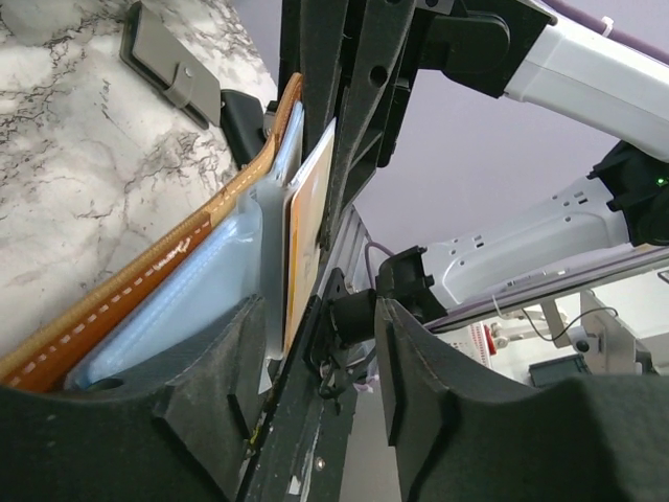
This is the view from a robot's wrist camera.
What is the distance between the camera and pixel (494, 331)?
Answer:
Around 146.0 cm.
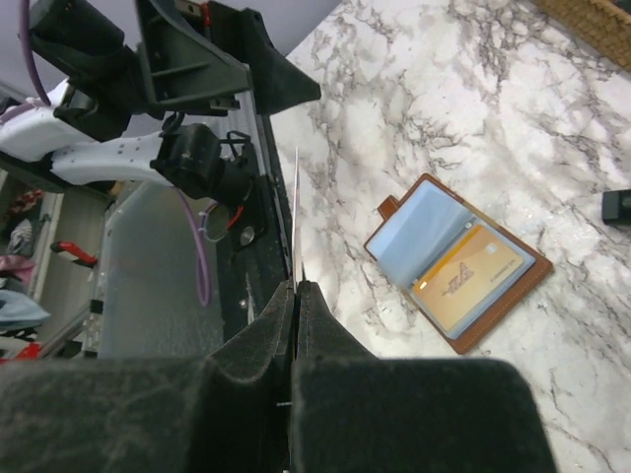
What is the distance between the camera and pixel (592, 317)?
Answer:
Around 27.4 cm.
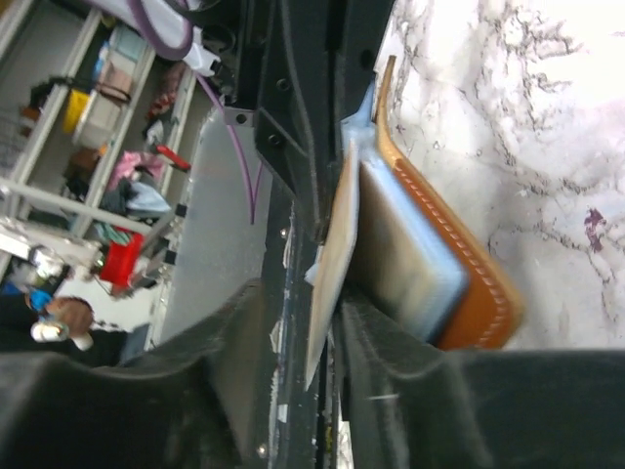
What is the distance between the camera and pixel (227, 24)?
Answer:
Around 20.0 cm.
